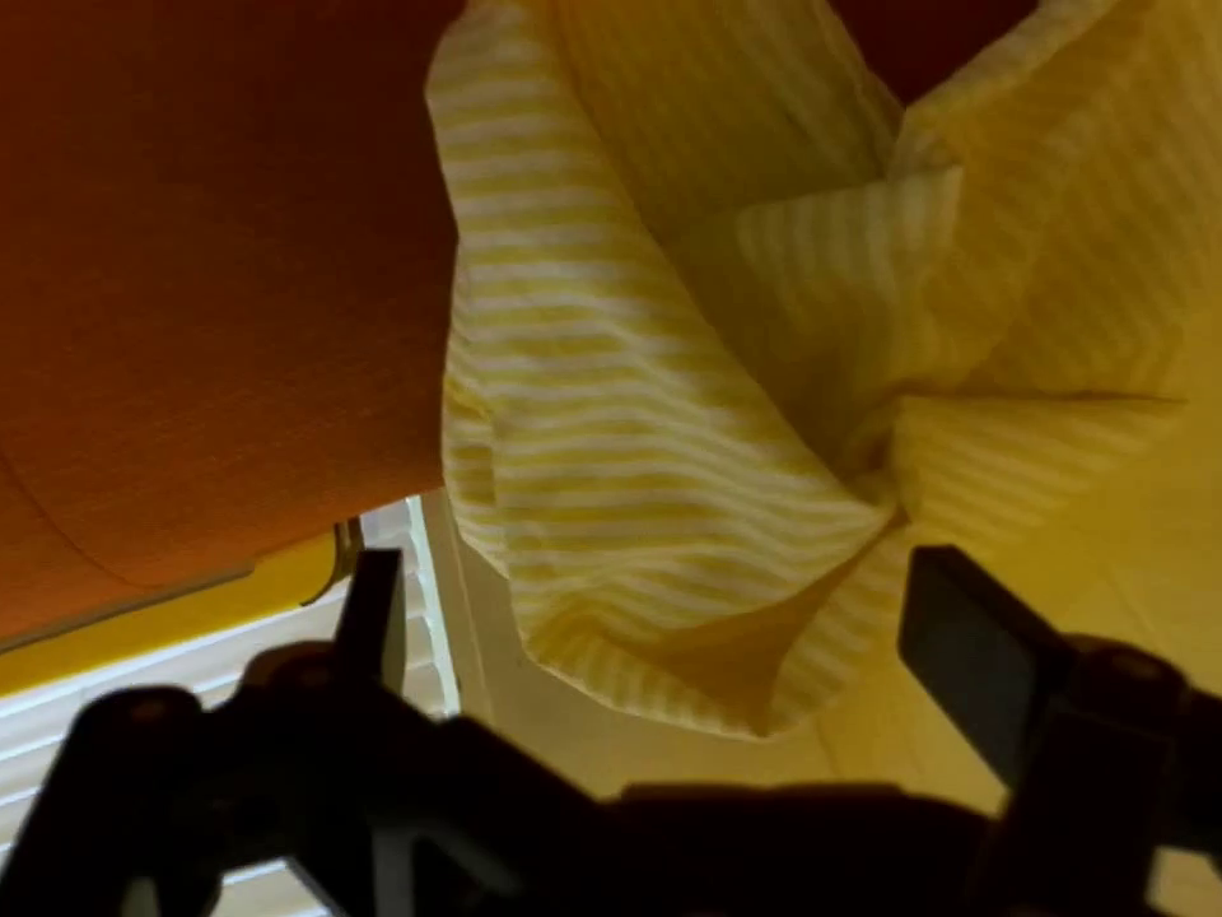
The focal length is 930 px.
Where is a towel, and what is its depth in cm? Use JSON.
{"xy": [644, 434], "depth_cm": 23.0}
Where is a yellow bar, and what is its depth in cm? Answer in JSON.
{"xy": [175, 615], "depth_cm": 39.9}
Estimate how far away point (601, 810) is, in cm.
8.5
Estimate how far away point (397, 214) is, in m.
0.294
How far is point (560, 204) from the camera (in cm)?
21.4
